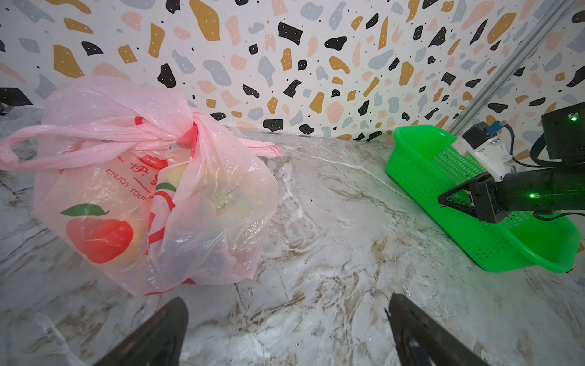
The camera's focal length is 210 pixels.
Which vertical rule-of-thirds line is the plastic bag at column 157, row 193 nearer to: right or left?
left
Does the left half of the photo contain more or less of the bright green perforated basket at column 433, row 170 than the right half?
less
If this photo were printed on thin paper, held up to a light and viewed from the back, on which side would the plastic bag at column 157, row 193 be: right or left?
right
